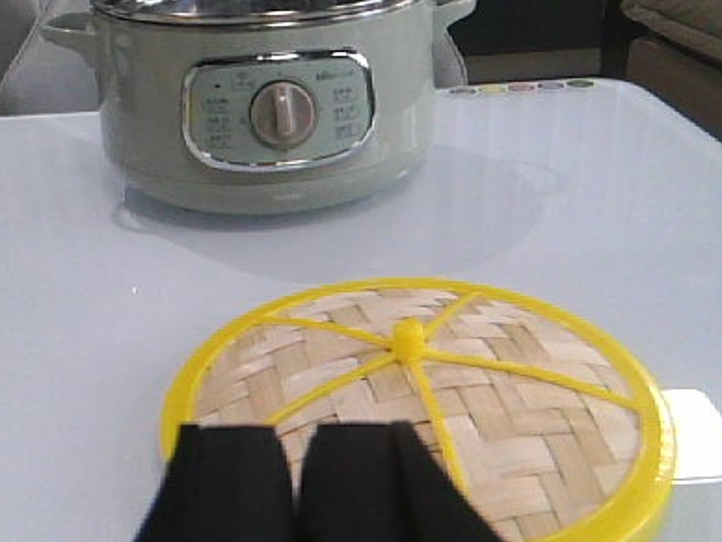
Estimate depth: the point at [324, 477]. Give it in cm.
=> roughly 10.5 cm
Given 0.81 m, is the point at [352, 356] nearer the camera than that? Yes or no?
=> yes
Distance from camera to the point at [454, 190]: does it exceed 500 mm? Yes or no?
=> yes
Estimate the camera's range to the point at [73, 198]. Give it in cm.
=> roughly 66.1 cm
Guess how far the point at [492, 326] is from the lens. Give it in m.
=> roughly 0.436 m
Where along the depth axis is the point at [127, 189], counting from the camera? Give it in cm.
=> roughly 67.8 cm
